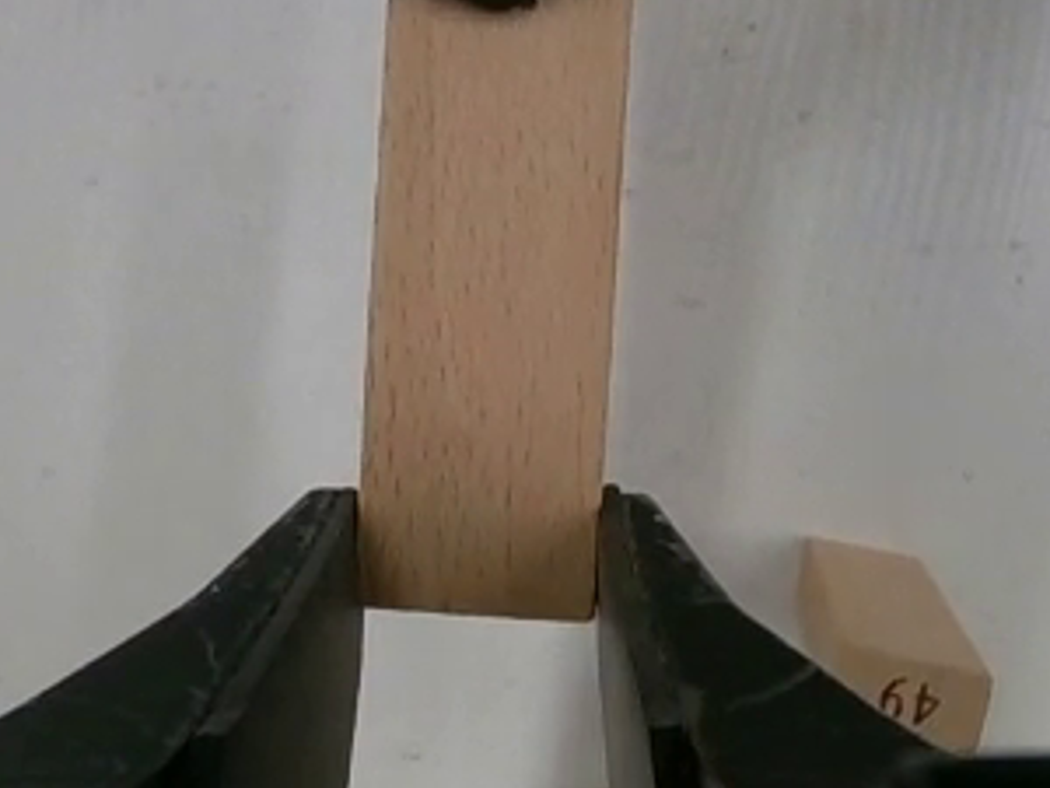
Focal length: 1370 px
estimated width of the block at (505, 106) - 2.3 cm
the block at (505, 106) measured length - 5.8 cm
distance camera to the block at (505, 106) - 13.1 cm
